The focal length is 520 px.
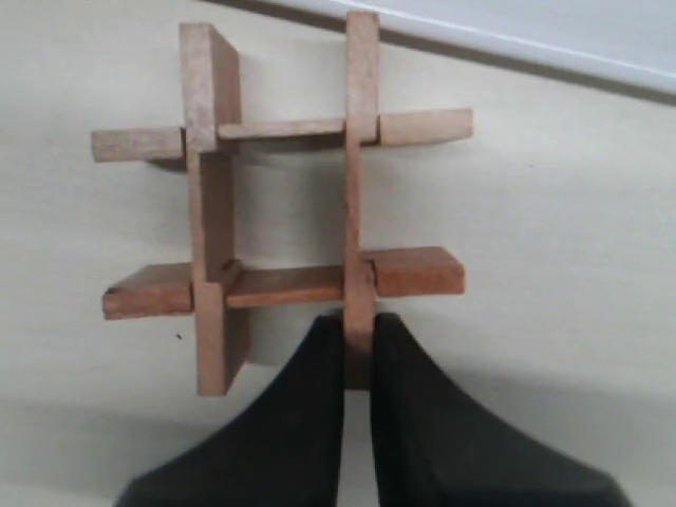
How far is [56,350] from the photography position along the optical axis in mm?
133

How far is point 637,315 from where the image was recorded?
131 millimetres

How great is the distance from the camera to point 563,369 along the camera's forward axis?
13.3 centimetres

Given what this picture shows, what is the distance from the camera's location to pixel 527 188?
127 mm

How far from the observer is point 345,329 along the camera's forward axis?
0.105 metres

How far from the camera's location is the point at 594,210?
0.127 metres

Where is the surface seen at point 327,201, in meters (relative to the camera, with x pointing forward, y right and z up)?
(0.127, -0.002, 0.008)

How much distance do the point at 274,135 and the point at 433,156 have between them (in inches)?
1.69

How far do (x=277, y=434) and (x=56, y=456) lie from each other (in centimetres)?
9.9

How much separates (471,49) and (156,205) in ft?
0.275

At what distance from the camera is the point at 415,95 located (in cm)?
12.4

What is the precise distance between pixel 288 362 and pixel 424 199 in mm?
55

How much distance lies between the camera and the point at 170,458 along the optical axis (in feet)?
0.448

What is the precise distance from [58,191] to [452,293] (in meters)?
0.096

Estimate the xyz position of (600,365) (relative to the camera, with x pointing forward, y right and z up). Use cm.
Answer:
(13.2, 6.6, -3.4)

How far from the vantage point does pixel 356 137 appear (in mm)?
99

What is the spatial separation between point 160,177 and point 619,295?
11.7cm

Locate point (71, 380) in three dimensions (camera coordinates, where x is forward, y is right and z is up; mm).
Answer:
(134, -67, -38)
